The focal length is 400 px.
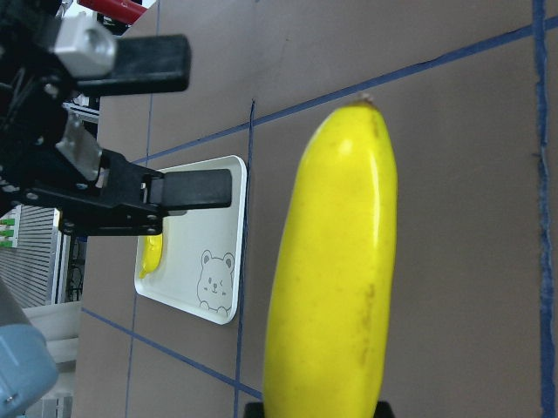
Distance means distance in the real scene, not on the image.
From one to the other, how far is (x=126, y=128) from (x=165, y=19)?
11.51 inches

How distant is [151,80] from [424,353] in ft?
1.158

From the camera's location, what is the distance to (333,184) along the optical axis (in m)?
0.131

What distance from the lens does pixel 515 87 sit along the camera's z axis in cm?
34.7

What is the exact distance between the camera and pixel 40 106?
0.177 meters

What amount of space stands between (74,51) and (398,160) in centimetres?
34.4

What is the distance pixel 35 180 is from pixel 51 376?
168mm

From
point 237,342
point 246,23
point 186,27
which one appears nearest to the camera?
point 237,342

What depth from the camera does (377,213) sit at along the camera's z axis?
0.411 feet

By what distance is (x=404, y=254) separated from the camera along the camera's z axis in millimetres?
411

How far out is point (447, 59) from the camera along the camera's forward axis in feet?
1.303

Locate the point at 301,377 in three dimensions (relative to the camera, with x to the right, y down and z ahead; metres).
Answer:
(0.006, 0.051, 0.121)

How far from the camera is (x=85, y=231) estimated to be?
0.875ft

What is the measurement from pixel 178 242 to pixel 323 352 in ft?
2.264

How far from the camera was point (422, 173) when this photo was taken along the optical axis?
405mm

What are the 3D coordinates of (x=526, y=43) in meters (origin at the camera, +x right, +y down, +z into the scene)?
(0.211, -0.140, 0.344)

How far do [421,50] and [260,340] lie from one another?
0.420 metres

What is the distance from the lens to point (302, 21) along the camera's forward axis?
1.867 ft

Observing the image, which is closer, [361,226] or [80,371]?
[361,226]

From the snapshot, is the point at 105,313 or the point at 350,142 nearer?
the point at 350,142

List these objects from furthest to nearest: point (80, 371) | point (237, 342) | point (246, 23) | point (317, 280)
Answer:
point (80, 371) > point (246, 23) > point (237, 342) > point (317, 280)

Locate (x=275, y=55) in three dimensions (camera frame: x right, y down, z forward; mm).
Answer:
(-6, -230, 608)

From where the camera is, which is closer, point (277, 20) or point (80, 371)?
point (277, 20)
